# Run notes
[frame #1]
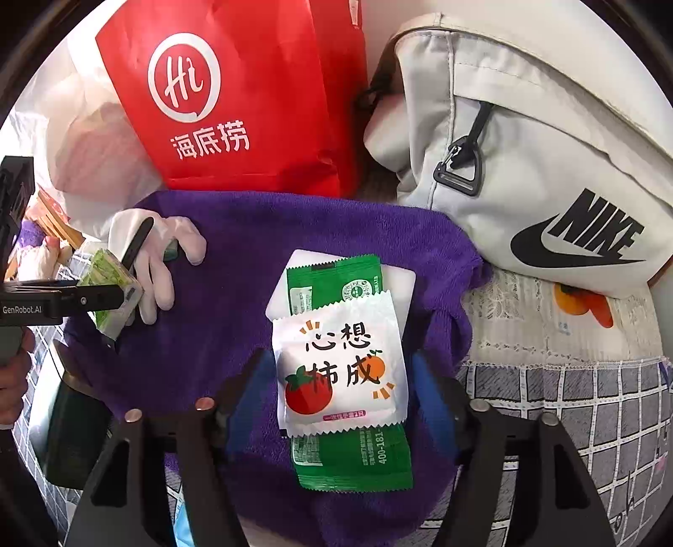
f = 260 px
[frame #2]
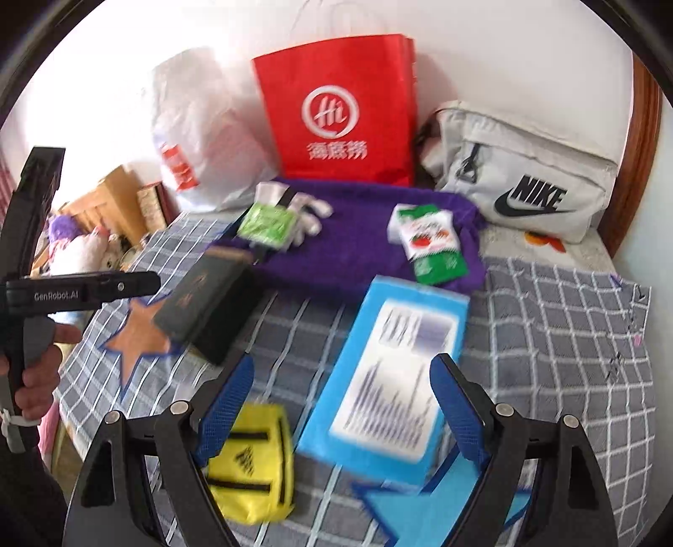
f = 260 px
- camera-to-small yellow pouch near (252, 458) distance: 0.172 m.
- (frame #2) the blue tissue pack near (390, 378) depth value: 0.170 m.
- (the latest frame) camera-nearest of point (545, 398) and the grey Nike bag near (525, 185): Point (545, 398).
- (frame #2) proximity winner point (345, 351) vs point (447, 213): Point (345, 351).
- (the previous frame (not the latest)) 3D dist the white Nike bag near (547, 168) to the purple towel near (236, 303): 0.234 m.
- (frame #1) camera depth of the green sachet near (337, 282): 0.145 m.
